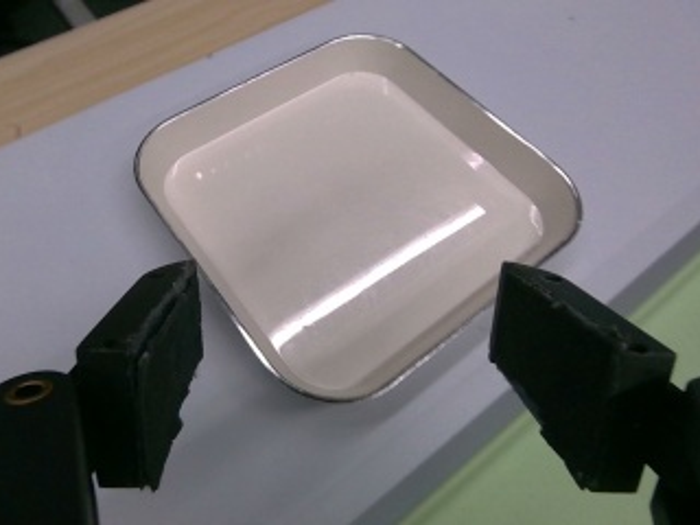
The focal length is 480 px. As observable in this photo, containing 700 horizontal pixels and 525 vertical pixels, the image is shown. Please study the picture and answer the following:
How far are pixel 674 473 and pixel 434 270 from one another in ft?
0.481

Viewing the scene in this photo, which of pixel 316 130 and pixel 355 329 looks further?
pixel 316 130

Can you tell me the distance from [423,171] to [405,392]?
0.108m

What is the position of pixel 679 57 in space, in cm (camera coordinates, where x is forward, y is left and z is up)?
(29.1, -18.9, 11.8)

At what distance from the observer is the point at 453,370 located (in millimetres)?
190

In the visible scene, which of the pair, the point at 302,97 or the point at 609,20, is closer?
the point at 302,97

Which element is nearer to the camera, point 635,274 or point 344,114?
point 635,274

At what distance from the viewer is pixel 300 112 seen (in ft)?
0.814

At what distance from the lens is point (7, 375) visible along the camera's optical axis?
0.567 feet

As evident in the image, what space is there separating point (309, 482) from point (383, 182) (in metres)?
0.136

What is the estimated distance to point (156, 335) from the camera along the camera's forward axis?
0.073 metres

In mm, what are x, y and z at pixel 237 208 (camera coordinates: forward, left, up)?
(217, 53, 25)

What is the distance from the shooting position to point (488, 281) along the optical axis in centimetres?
21.1

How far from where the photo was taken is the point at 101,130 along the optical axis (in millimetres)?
233

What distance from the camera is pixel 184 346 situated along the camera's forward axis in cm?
8.5

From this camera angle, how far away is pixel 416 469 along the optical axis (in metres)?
0.171

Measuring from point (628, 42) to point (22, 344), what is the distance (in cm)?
35.7
